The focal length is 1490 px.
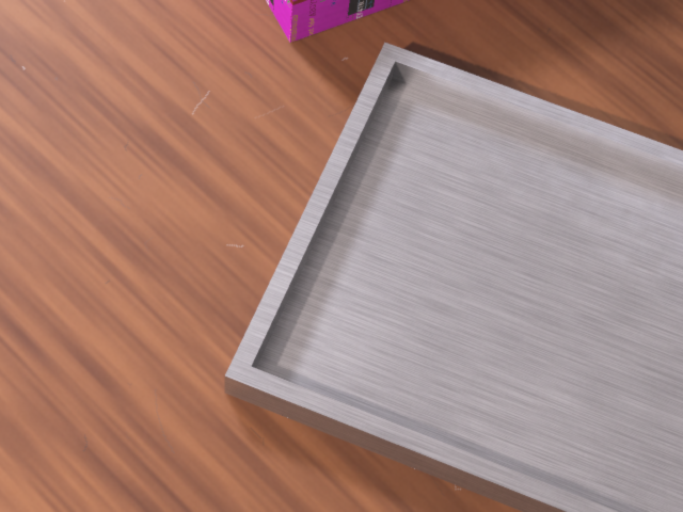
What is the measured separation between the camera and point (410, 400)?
1.849 ft

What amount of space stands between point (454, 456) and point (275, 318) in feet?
0.282

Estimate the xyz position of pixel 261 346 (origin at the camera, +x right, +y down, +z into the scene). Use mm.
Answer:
(-30, 34, 559)

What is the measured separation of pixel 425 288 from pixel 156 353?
0.354ft

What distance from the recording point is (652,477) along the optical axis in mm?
556

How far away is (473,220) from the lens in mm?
603

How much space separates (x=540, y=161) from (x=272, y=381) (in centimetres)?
15.4

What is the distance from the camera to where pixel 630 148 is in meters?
0.611

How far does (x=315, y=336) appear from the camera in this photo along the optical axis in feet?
1.882

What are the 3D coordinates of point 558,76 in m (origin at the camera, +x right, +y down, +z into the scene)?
(0.094, -0.078, 0.644)

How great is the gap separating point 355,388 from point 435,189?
0.313 feet

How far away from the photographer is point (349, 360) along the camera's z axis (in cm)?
57.0

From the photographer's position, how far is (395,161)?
24.17 inches

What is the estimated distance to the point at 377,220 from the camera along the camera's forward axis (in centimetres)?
60.0

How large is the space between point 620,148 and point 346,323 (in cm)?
13.8

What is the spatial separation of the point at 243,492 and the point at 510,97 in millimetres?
199

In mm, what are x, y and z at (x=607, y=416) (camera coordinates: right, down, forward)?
(101, 61, 566)

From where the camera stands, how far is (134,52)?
2.081 feet
